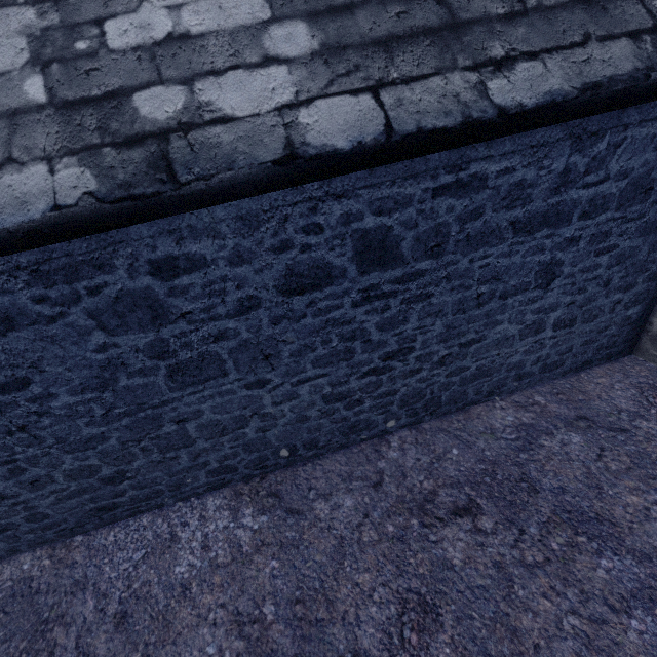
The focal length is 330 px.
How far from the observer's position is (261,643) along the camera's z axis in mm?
2393

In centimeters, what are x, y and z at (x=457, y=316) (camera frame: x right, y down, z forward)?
(116, -11, 296)

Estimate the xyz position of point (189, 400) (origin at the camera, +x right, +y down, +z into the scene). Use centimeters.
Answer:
(-116, 60, 274)

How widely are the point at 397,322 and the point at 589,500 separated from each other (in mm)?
2200

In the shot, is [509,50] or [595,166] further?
[595,166]

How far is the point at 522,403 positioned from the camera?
365 centimetres

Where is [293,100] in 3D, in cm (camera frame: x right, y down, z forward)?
(-21, -132, 190)

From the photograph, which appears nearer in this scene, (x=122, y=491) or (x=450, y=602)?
(x=450, y=602)

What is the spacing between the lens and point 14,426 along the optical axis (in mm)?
2480

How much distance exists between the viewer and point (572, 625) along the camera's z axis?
219 cm

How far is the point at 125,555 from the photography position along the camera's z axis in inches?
120

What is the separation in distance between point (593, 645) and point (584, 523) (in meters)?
0.80

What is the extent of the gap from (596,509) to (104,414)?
4081 millimetres

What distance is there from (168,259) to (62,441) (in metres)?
1.85

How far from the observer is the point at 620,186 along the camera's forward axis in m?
2.63

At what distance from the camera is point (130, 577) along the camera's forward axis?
9.52 feet

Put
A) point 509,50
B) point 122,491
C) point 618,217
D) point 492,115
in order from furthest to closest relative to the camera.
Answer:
point 122,491 > point 618,217 > point 509,50 > point 492,115

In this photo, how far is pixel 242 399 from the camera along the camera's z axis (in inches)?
113

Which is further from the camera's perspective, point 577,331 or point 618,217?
point 577,331

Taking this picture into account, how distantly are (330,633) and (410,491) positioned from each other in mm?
1242

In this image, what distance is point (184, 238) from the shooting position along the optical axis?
6.77 ft

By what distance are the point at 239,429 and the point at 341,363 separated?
1.14 meters

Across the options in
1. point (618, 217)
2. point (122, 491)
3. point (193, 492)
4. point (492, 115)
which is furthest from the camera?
point (193, 492)
